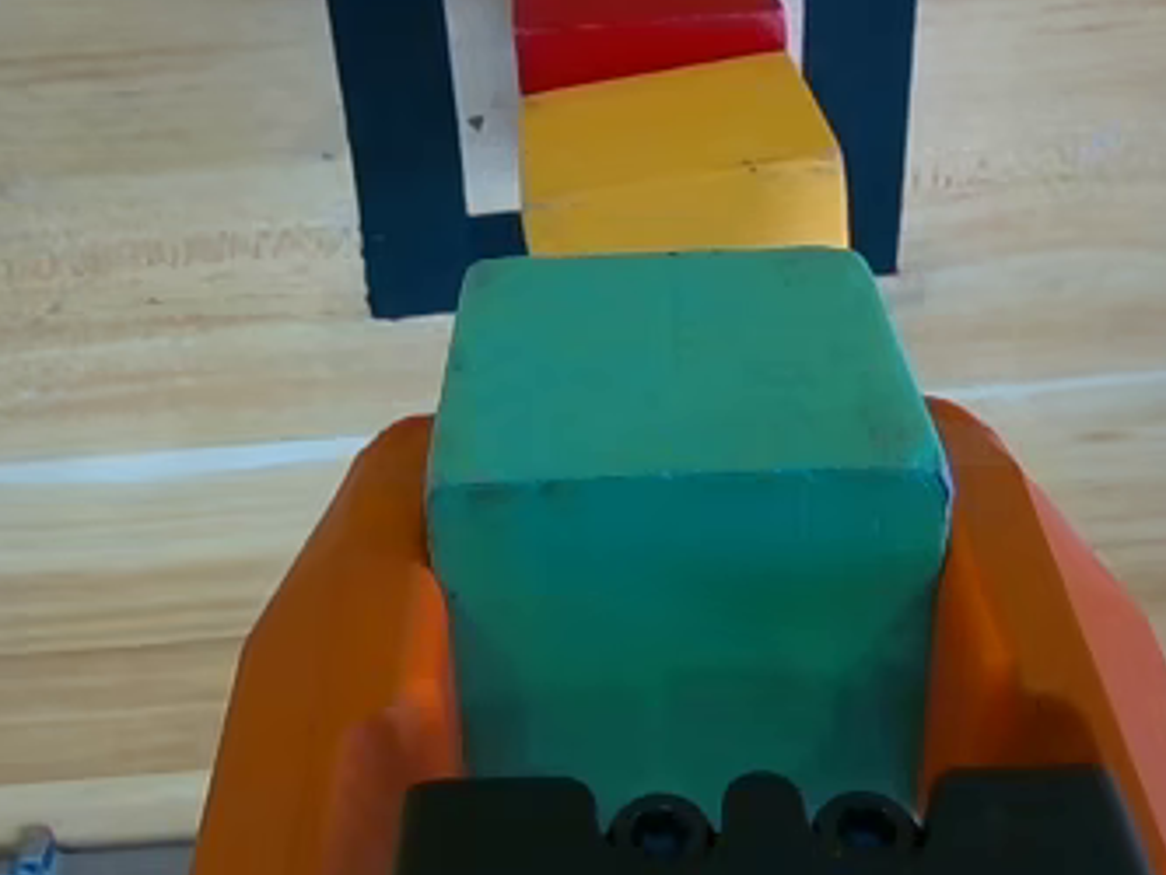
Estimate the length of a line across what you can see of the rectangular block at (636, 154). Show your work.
True size ~ 4.1 cm
Edges: (519, 158), (837, 149)
Size in the image = sqrt((837 - 519)**2 + (158 - 149)**2) = 318 px
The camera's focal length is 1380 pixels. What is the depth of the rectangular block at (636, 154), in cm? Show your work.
Depth = focal length * true size / size in the image = 1380 * 4.1 / 318 = 17.8 cm
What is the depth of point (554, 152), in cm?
18.2
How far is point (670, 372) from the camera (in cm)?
12.0
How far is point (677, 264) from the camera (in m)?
0.133
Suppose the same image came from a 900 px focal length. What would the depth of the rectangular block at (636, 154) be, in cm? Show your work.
Depth = focal length * true size / size in the image = 900 * 4.1 / 318 = 11.6 cm
